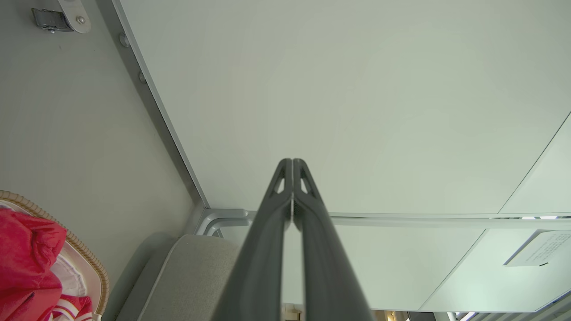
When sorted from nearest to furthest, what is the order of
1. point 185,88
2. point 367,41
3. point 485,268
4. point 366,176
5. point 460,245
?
point 367,41 → point 185,88 → point 366,176 → point 460,245 → point 485,268

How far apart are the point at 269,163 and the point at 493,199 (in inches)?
31.13

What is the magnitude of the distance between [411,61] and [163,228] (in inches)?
35.06

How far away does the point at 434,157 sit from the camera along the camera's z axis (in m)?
0.647

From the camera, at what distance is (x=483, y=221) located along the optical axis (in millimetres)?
798

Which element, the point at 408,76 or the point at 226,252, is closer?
the point at 408,76

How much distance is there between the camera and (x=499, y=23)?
1.384 feet

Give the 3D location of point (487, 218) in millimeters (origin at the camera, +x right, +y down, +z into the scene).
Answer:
(760, 257, 797)

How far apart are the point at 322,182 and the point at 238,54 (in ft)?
1.592

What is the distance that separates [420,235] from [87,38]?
1252 mm

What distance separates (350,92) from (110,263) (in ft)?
2.481

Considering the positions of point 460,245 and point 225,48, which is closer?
point 225,48

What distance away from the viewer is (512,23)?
41.8cm

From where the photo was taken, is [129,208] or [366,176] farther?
[366,176]

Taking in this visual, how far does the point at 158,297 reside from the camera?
51.0 cm

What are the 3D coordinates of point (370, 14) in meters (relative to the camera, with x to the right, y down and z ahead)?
(0.171, -0.284, 0.445)

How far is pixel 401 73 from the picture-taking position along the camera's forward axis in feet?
1.674

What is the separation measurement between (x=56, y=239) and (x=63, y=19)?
0.394 meters

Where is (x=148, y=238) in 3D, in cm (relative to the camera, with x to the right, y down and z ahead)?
(-44.1, 27.8, 67.3)

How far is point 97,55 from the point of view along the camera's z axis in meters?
0.506

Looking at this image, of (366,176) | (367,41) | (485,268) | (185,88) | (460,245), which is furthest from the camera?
(485,268)

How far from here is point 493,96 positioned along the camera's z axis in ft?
1.685

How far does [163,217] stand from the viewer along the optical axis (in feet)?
2.454
